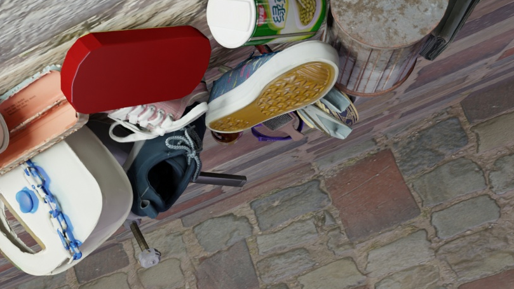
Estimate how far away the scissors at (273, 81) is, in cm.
80.6
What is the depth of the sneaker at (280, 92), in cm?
73.9
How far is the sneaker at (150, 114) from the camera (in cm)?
73.1
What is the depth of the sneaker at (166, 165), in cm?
80.0
